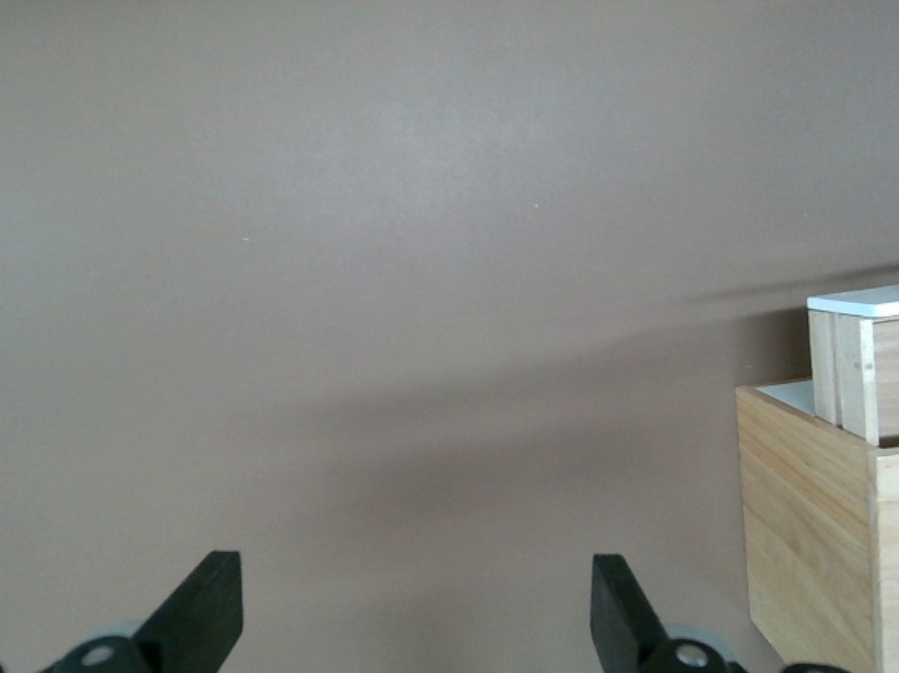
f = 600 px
[request] In the left-right direction, how far is the box at (836, 550) from the fingers? Tell me briefly. Don't guess: give 'not visible' if it isn't shown.
[reply] Should be 295 mm to the right.
